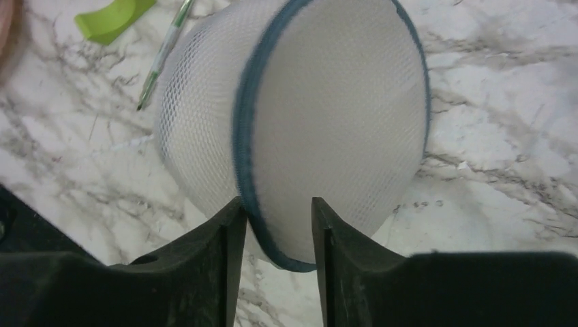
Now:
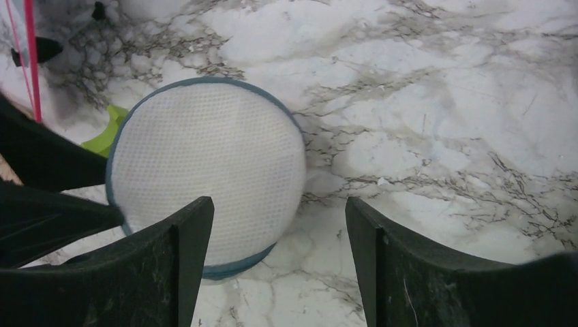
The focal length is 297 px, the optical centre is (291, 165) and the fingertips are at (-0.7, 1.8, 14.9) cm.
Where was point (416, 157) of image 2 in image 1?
[512, 150]
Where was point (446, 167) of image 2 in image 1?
[540, 169]
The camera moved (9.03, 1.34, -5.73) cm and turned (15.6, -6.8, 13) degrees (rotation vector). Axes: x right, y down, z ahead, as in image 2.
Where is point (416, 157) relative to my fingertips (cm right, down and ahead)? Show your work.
Same point in image 1: (512, 150)
Lens distortion: small
With the camera's turn undone = (512, 150) rotated by (-15.6, 6.8, -13) degrees = (571, 174)
Shift in x = 571 - 416 = 155 px
Pixels from centre = 571 - 291 = 280 px
Depth = (focal length · move right - pixels from centre · move ahead) / shift = (297 · 9.03 - 280 · (-5.73)) / 155 = (2681.91 - (-1604.4)) / 155 = 4286.31 / 155 = 27.7 cm
Right of the camera = (x - centre x) · depth / focal length = (416 - 291) · 27.7 / 297 = 11.7 cm
Down from the camera = (y - centre y) · depth / focal length = (157 - 165) · 27.7 / 297 = -0.7 cm
Offset = (right, down, depth) - fingertips = (11.7, -0.7, 27.7) - (-0.7, 1.8, 14.9) = (12.4, -2.5, 12.8) cm
Would closing now pinch that exact spot? no
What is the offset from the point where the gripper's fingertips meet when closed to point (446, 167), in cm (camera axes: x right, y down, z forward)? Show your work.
Same point in image 1: (540, 169)
Lens distortion: small
With the camera's turn undone = (540, 169) rotated by (-15.6, 6.8, -13) degrees = (615, 187)
Shift in x = 615 - 446 = 169 px
Pixels from centre = 615 - 291 = 324 px
Depth = (focal length · move right - pixels from centre · move ahead) / shift = (297 · 9.03 - 324 · (-5.73)) / 169 = (2681.91 - (-1856.52)) / 169 = 4538.43 / 169 = 26.9 cm
Right of the camera ≈ 14.2 cm
Down from the camera ≈ 0.2 cm
Offset = (right, down, depth) - fingertips = (14.2, 0.2, 26.9) - (-0.7, 1.8, 14.9) = (14.9, -1.6, 12.0) cm
Would closing now pinch that exact spot? no
